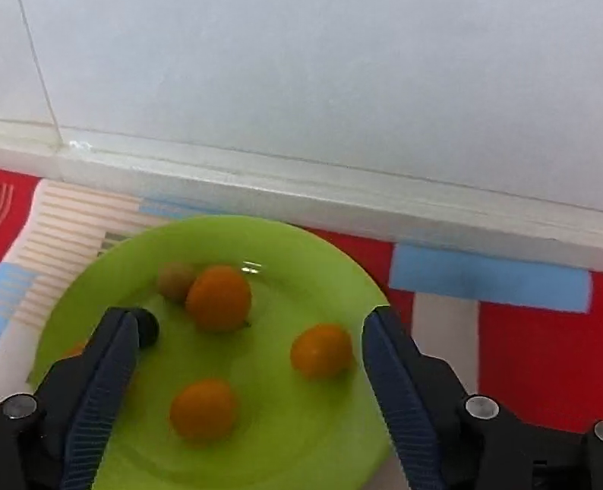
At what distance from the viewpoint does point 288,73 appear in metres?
0.262

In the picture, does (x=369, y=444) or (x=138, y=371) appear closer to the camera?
(x=369, y=444)

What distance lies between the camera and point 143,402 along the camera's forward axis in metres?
0.250

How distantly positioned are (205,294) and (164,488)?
0.114 metres

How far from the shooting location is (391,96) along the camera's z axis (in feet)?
0.854

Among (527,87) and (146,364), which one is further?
(146,364)

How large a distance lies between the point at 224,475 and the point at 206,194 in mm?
192

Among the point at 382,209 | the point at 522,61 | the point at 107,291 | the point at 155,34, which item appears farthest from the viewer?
the point at 382,209

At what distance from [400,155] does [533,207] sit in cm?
10.4

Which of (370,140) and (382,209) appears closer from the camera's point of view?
(370,140)

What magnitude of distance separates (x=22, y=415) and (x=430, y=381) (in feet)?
0.265

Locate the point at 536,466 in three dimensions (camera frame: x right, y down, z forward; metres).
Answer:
(0.044, 0.041, 0.071)

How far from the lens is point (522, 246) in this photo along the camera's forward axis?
30.4 centimetres

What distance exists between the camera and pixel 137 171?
32.8 centimetres

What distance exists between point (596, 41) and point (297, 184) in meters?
0.214

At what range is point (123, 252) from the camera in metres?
0.302

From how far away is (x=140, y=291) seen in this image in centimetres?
29.3

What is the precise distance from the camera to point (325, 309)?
29.2cm

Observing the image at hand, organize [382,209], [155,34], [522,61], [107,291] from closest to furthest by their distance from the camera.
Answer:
[522,61], [155,34], [107,291], [382,209]

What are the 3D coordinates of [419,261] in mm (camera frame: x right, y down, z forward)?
(81, 12, 315)

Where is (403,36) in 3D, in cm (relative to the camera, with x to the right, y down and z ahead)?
(5.7, -11.0, 23.0)

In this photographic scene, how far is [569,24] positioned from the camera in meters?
0.201

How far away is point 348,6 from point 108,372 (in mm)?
211
